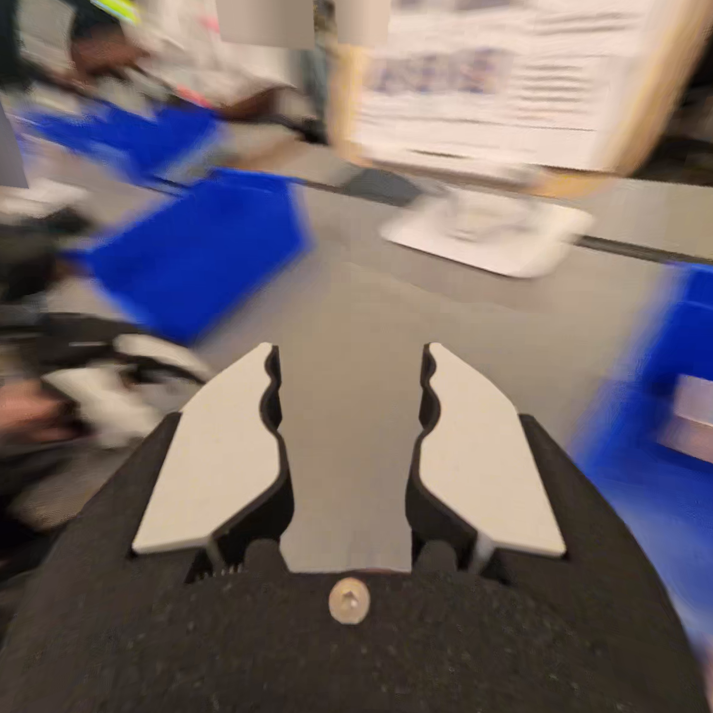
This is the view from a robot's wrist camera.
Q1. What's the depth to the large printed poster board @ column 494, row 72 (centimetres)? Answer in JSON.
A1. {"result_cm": 31.1}

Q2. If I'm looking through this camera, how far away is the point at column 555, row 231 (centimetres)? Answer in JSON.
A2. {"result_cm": 44.5}

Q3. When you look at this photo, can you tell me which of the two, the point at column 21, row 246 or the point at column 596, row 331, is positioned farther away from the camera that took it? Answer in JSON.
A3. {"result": "point at column 596, row 331"}

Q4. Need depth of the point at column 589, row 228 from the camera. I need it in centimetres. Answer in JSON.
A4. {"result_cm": 44.2}

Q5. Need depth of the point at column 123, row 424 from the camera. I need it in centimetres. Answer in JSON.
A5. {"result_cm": 25.4}

